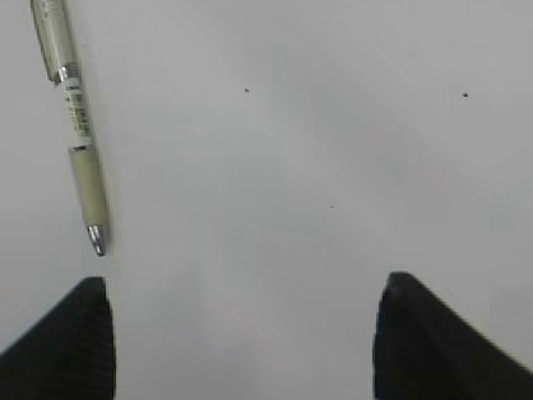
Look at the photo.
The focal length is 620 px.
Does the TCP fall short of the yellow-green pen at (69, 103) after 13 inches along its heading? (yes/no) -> no
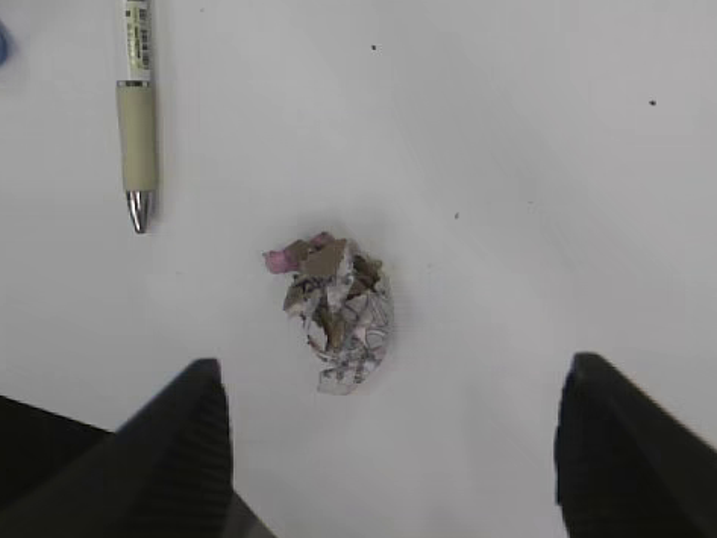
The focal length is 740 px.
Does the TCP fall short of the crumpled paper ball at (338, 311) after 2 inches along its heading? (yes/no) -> yes
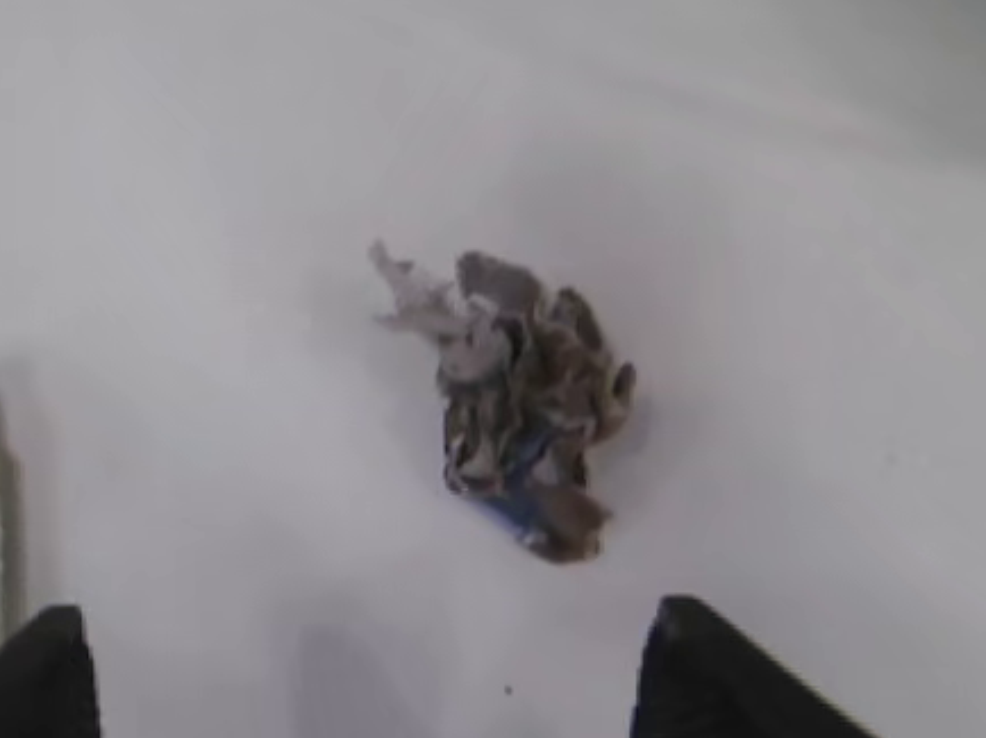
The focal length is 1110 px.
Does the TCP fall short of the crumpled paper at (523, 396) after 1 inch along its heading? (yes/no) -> yes
